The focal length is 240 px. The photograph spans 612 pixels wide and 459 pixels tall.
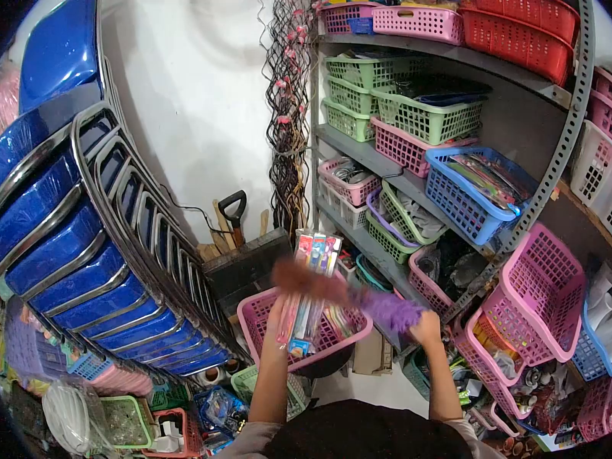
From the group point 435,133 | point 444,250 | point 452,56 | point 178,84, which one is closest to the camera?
point 452,56

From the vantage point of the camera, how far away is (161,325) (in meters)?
0.524

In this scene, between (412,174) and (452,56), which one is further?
(412,174)

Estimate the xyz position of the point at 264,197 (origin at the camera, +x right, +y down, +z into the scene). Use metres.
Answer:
(-0.218, -0.169, 1.224)

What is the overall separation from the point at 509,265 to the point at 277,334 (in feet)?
1.734

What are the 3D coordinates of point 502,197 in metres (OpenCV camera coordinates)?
(0.477, -0.078, 0.419)

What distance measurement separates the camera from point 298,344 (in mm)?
426

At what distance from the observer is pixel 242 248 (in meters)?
1.079

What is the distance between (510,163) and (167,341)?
1.287 metres

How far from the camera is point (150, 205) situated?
0.623 meters

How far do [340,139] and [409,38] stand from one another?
58.9cm

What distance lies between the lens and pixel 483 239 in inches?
18.99

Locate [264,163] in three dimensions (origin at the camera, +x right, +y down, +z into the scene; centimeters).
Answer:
(-20.1, -31.4, 108.5)

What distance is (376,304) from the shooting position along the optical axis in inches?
17.70

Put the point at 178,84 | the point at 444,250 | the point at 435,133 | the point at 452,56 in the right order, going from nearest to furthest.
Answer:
the point at 452,56, the point at 435,133, the point at 178,84, the point at 444,250

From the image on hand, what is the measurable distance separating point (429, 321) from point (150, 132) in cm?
111.2

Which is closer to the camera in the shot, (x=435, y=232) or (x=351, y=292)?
(x=351, y=292)

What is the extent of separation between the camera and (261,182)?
114.6cm

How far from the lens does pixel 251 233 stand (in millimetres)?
1337

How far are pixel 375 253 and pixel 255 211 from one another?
66.8cm

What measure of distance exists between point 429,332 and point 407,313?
74mm

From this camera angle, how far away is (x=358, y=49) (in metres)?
0.727
